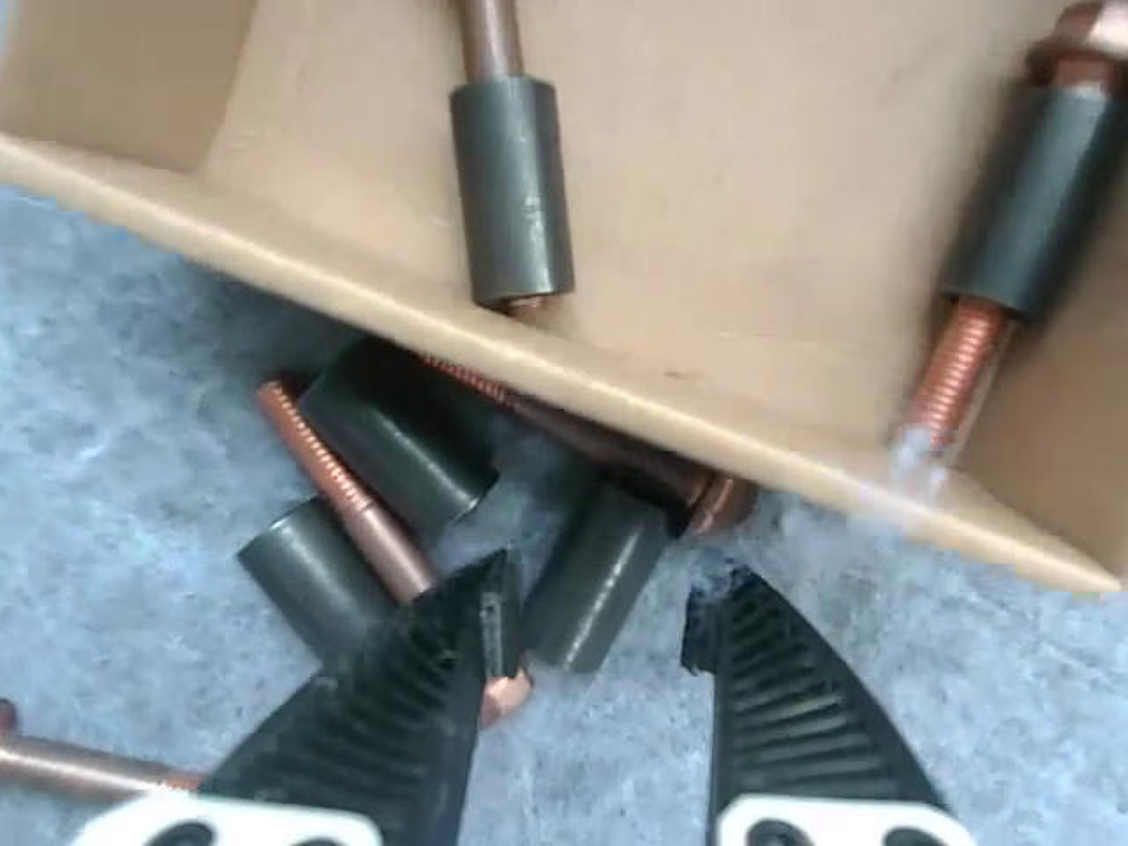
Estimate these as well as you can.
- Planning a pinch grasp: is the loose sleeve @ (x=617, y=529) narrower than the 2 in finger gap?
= yes
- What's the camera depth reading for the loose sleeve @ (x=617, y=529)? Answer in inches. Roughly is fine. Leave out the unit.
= 6
